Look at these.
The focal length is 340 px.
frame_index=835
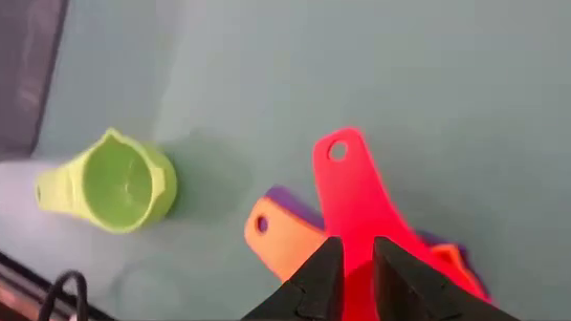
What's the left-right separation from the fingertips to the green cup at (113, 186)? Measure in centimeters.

Just about 16.9 cm left.

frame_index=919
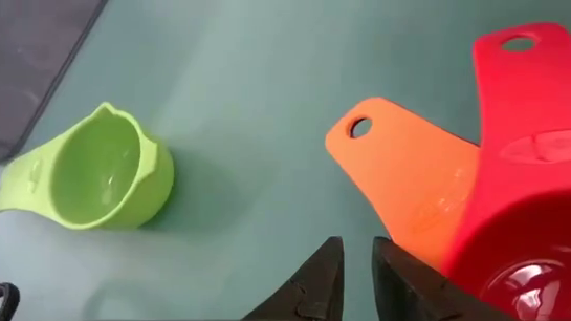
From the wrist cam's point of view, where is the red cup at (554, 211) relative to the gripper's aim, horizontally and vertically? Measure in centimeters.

5.4 cm right and 1.8 cm up in the end effector's frame.

